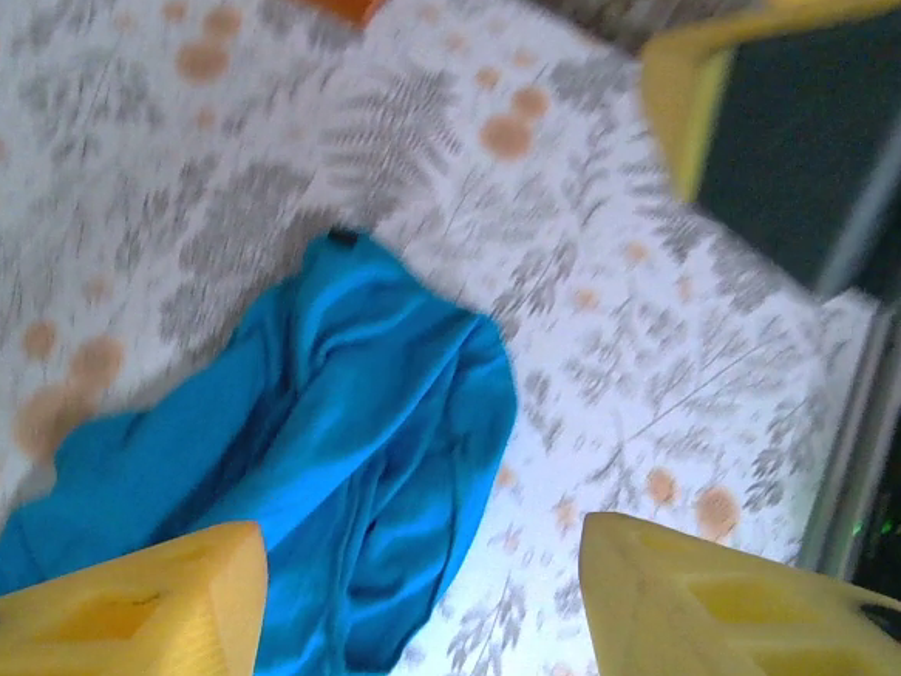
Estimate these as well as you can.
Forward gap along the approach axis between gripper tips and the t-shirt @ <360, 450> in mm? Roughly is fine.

187

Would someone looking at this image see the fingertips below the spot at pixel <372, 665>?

no

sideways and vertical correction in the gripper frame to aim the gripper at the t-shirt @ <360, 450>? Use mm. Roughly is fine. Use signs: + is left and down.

29, 125

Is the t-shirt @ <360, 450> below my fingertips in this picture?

no

